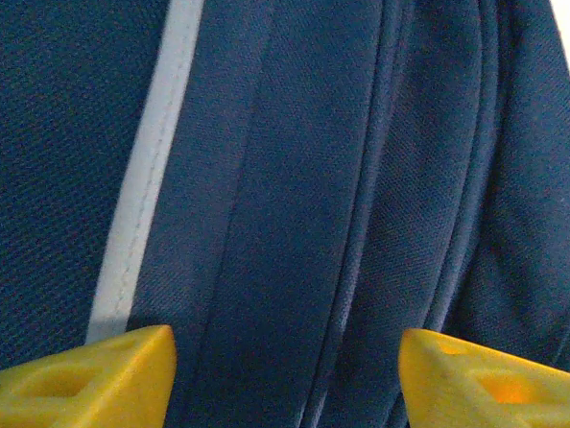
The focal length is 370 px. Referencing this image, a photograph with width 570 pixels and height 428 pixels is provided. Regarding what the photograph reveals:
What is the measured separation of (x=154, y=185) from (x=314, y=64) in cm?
5.3

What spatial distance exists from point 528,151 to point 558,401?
0.254ft

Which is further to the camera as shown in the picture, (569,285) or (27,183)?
(569,285)

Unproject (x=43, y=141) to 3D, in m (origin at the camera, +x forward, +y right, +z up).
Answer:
(0.084, -0.055, 0.017)

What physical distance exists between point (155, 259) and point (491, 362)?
0.244 ft

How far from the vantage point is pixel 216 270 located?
3.76 inches

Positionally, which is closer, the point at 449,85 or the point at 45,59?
the point at 45,59

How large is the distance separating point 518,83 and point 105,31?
118 mm

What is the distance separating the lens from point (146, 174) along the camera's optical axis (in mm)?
85

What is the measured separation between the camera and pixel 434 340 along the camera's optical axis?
0.082m

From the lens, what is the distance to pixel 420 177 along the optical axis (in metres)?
0.106

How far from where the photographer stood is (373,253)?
105 millimetres

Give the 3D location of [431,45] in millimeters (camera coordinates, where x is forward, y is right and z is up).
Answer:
(112, 44, 51)

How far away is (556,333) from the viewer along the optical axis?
0.110m

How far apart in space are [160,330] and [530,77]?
12.7 centimetres

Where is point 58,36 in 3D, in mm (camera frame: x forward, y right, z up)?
(87, -54, 42)

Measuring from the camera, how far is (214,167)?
0.093 m

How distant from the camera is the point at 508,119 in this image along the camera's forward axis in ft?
0.377

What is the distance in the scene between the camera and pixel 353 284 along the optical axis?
3.96 inches

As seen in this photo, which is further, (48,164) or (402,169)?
(402,169)
